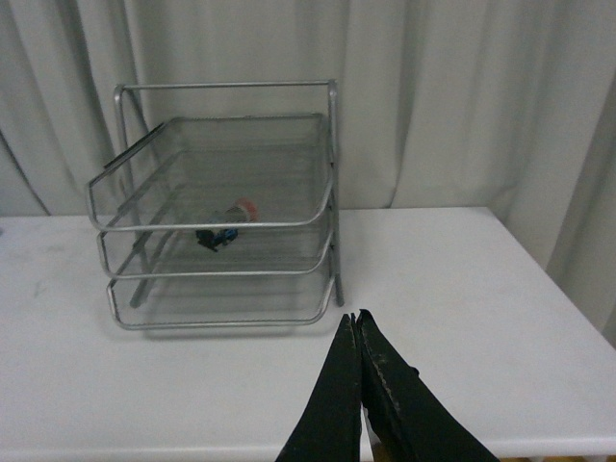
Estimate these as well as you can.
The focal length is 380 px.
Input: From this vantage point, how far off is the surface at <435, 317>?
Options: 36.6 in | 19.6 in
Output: 19.6 in
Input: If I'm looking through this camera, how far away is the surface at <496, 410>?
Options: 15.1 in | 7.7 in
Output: 15.1 in
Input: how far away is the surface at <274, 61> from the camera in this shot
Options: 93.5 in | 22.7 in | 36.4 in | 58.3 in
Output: 22.7 in
